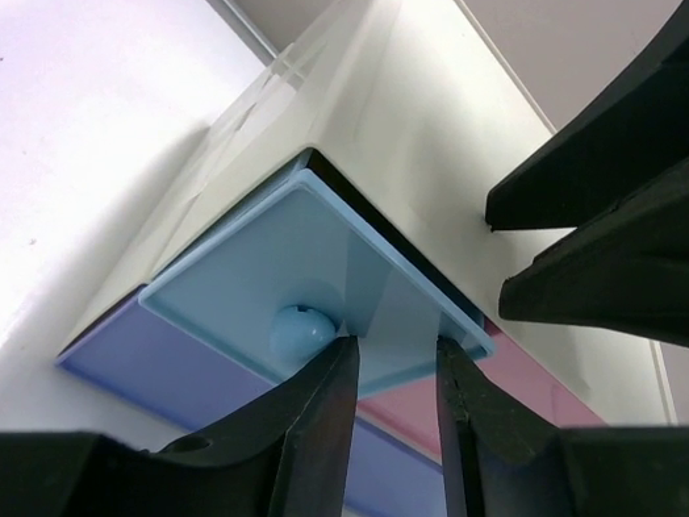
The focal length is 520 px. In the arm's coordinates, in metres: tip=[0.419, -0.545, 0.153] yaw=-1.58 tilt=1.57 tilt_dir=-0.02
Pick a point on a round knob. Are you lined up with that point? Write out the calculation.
Round knob: pixel (303, 328)
Going straight down, the gripper lands at: (391, 350)
Gap right in the picture ≈ -0.026 m
Gap up in the picture ≈ -0.001 m
Picture right, in the arm's axes = (cos(yaw), sin(yaw)) = (cos(-1.58), sin(-1.58)) = (-0.009, -1.000)
Picture up, in the arm's axes = (-sin(yaw), cos(yaw)) = (1.000, -0.009)
Move = gap right * picture right + gap up * picture up = -0.026 * (-0.009, -1.000) + (-0.001) * (1.000, -0.009) = (-0.001, 0.026) m
Target = tip + move = (0.419, -0.545) + (-0.001, 0.026) = (0.418, -0.519) m
Length of the move = sqrt((-0.001)^2 + 0.026^2) = 0.026 m
Lined up (within 0.02 m)? 0.026 >= 0.02, so no
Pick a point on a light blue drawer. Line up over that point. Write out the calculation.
Light blue drawer: pixel (253, 280)
Going straight down, the gripper lands at: (391, 350)
Gap right in the picture ≈ -0.042 m
Gap up in the picture ≈ 0.006 m
Picture right, in the arm's axes = (cos(yaw), sin(yaw)) = (cos(-1.58), sin(-1.58)) = (-0.009, -1.000)
Picture up, in the arm's axes = (-sin(yaw), cos(yaw)) = (1.000, -0.009)
Move = gap right * picture right + gap up * picture up = -0.042 * (-0.009, -1.000) + 0.006 * (1.000, -0.009) = (0.006, 0.042) m
Target = tip + move = (0.419, -0.545) + (0.006, 0.042) = (0.425, -0.503) m
Length of the move = sqrt(0.006^2 + 0.042^2) = 0.042 m
Lined up before the move (within 0.02 m)? 0.042 >= 0.02, so no
